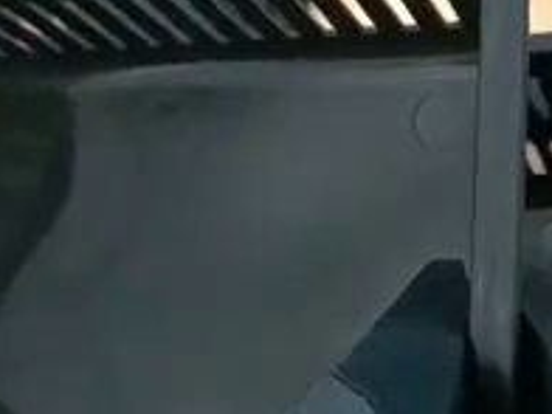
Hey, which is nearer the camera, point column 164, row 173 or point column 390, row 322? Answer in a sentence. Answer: Comparing how far point column 164, row 173 and point column 390, row 322 are from the camera, the nearer is point column 390, row 322.
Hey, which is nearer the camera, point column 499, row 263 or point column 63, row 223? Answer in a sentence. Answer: Comparing how far point column 499, row 263 and point column 63, row 223 are from the camera, the nearer is point column 499, row 263.
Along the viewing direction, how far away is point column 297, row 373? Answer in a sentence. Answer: From where the picture was taken, point column 297, row 373 is about 161 millimeters away.
